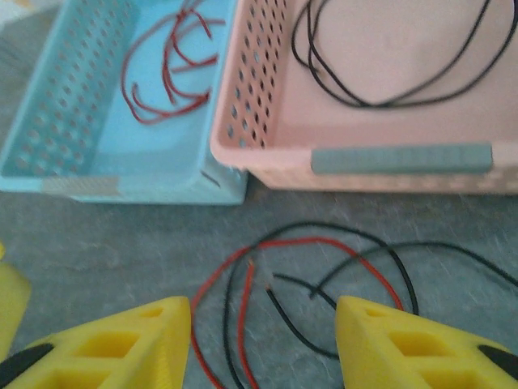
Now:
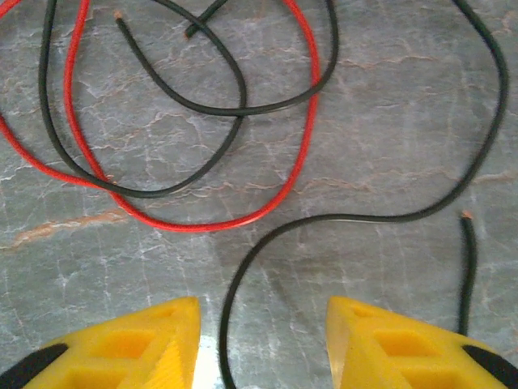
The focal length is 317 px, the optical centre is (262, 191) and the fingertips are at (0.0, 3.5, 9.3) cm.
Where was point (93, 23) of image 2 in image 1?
[252, 291]
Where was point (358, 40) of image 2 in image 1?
[432, 293]
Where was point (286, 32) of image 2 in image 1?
[378, 290]
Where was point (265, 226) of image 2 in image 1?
out of view
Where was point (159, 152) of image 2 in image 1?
[300, 383]
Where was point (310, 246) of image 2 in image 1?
out of view
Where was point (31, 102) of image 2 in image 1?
[217, 344]
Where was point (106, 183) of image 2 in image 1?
out of view
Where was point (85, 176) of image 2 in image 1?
out of view
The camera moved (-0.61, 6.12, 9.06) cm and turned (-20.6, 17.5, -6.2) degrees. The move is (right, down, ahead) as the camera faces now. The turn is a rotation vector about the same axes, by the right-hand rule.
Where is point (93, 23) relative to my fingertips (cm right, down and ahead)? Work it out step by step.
Same point in image 1: (252, 291)
Lens distortion: small
Corrected for the turn = (252, 291) rotated by (20.6, -17.5, 6.2) degrees = (148, 169)
Parallax in y = 169 - 23 = 146 px
Pixels from centre = 169 - 191 = -22 px
Depth = (focal length × move down - pixels from centre × move ahead) / parallax = (317 × 6.12 - (-22) × 9.06) / 146 = (1940.04 - (-199.32)) / 146 = 2139.36 / 146 = 14.7 cm
Right of the camera = (x - centre x) × depth / focal length = (93 - 262) × 14.7 / 317 = -7.8 cm
Down from the camera = (y - centre y) × depth / focal length = (23 - 191) × 14.7 / 317 = -7.8 cm
From the fingertips = (right, down, depth) - fingertips = (-7.8, -7.8, 14.7) - (0.0, 3.5, 9.3) = (-7.8, -11.3, 5.4) cm
If I closed now, would that point be between the fingertips? no
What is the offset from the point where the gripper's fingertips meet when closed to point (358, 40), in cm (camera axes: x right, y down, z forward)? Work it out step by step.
Same point in image 1: (432, 293)
Lens distortion: small
Corrected for the turn = (432, 293) rotated by (20.6, -17.5, 6.2) degrees = (312, 181)
Parallax in y = 181 - 40 = 141 px
Pixels from centre = 181 - 191 = -10 px
Depth = (focal length × move down - pixels from centre × move ahead) / parallax = (317 × 6.12 - (-10) × 9.06) / 141 = (1940.04 - (-90.6)) / 141 = 2030.64 / 141 = 14.4 cm
Right of the camera = (x - centre x) × depth / focal length = (358 - 262) × 14.4 / 317 = 4.4 cm
Down from the camera = (y - centre y) × depth / focal length = (40 - 191) × 14.4 / 317 = -6.9 cm
From the fingertips = (right, down, depth) - fingertips = (4.4, -6.9, 14.4) - (0.0, 3.5, 9.3) = (4.4, -10.4, 5.1) cm
If I closed now, would that point be between the fingertips? no
